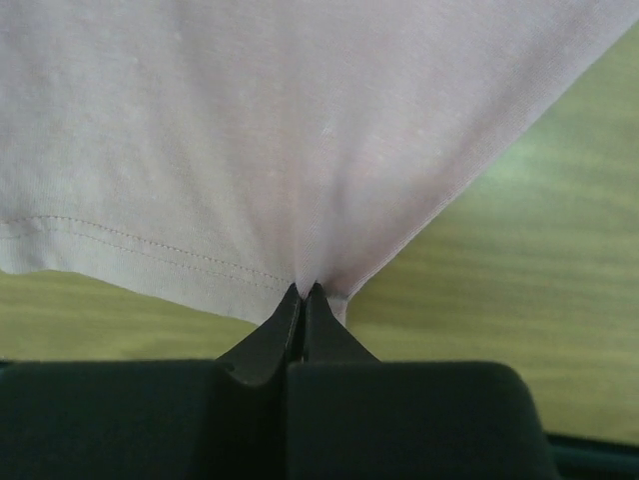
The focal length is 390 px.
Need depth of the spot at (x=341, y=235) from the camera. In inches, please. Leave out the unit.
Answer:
5.6
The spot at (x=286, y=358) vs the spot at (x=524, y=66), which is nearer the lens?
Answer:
spot at (x=286, y=358)
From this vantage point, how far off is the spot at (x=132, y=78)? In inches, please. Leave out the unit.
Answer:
4.9
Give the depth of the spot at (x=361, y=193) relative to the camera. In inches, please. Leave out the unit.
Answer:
5.3
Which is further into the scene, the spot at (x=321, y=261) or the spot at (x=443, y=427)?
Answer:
spot at (x=321, y=261)
